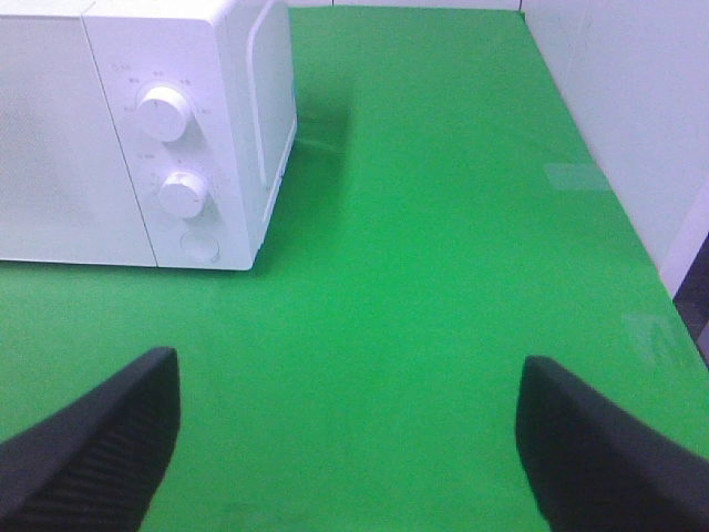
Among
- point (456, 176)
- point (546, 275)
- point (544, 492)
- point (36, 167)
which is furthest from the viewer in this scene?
point (456, 176)

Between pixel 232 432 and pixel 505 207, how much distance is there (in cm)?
38.5

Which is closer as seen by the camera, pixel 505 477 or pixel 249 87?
pixel 505 477

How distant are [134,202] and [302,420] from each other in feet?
0.77

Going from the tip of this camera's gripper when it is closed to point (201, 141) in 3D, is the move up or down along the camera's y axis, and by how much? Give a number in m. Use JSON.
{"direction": "up", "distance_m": 0.114}

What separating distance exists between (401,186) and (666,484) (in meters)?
0.60

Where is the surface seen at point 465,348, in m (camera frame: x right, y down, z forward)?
(0.096, 0.089, 0.480)

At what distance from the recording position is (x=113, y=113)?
425 millimetres

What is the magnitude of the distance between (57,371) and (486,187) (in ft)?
1.58

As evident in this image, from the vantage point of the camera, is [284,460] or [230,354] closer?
[284,460]

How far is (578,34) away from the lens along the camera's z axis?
0.77 meters

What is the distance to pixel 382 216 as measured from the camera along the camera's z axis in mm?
619

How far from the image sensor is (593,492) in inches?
3.60

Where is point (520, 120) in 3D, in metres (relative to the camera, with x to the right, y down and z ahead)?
(0.233, -0.178, 0.785)

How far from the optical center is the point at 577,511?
0.10 meters

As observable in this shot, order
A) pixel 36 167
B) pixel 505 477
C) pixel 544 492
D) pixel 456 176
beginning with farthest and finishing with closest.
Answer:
pixel 456 176, pixel 36 167, pixel 505 477, pixel 544 492

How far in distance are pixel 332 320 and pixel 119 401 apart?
1.367 ft

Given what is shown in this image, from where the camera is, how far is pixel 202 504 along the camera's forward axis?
1.246ft

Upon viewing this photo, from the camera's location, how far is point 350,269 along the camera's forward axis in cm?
55.5

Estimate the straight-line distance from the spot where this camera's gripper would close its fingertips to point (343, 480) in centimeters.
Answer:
30.2

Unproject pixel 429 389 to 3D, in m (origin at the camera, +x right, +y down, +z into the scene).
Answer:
(0.060, 0.116, 0.448)

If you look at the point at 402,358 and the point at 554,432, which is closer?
the point at 554,432

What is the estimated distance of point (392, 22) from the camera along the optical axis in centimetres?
106.6

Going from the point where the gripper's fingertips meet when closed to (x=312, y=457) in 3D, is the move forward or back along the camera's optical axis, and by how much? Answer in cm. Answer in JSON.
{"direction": "forward", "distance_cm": 28.5}

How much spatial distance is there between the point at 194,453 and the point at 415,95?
611 millimetres

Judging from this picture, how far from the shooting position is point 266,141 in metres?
0.55

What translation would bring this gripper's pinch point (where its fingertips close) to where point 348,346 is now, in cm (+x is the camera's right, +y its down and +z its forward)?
(-0.6, 5.6, 36.0)
